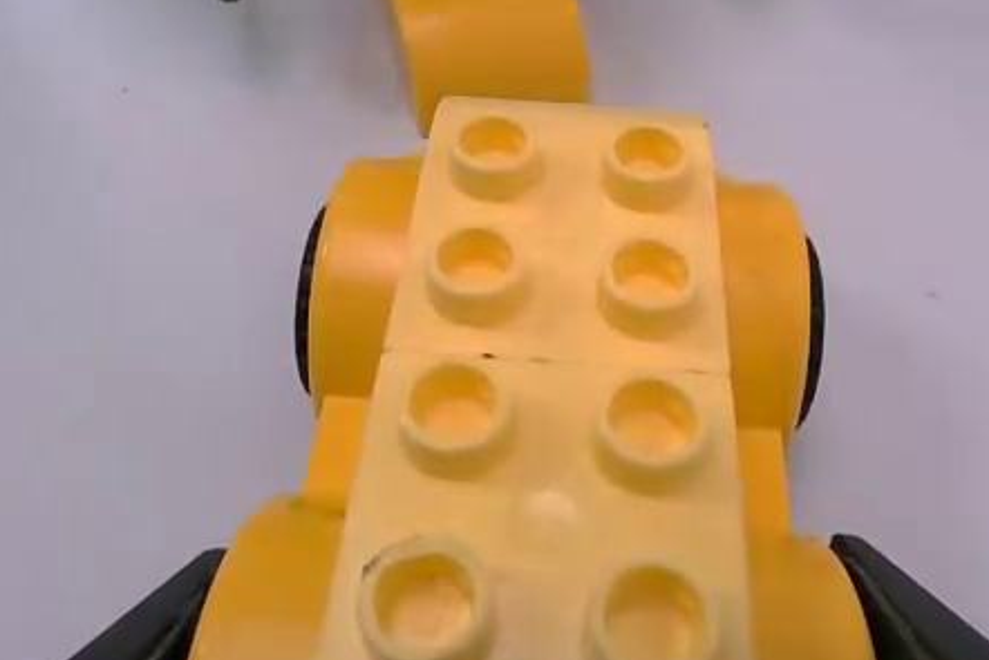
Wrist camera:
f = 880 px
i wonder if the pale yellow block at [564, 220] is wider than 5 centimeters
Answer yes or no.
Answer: No.
